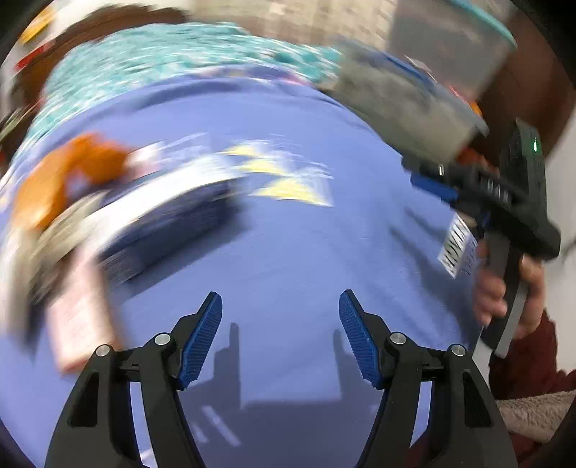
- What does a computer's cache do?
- It keeps frequently used data close at hand so it can be accessed faster.
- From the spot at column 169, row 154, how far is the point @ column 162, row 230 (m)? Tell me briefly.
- Somewhere around 0.159 m.
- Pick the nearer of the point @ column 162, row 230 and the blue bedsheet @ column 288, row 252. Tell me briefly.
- Going with the point @ column 162, row 230.
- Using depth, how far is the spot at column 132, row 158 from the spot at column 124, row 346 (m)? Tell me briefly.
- Roughly 0.226 m.
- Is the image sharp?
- No, the items on the left are smeared by motion blur, while the gripper fingers at the bottom look sharper.
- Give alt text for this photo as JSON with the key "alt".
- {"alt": "Blurry view of assorted items on a blue cloth, with black gripper fingers below and a hand holding a black gripper-like device at right"}
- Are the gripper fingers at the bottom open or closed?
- Open
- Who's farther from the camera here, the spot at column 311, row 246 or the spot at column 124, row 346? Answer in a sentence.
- It would be the spot at column 311, row 246.
